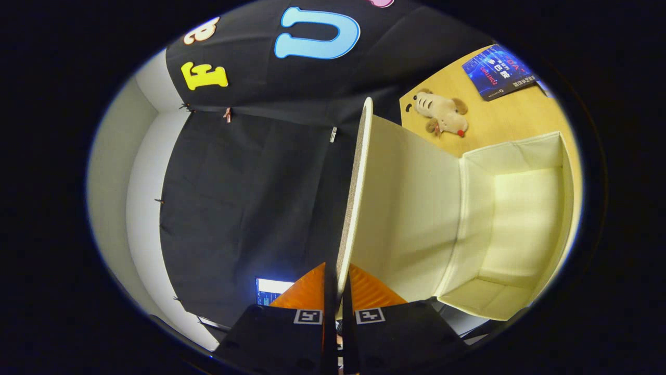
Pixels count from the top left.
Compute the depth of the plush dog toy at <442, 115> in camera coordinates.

around 37.8 centimeters

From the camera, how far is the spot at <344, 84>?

around 67.3 centimeters

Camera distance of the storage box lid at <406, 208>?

around 17.6 centimeters

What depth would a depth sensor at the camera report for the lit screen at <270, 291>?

around 73.8 centimeters

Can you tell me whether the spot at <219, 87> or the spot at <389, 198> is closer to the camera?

the spot at <389, 198>

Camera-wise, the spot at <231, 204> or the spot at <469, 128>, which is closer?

the spot at <469, 128>

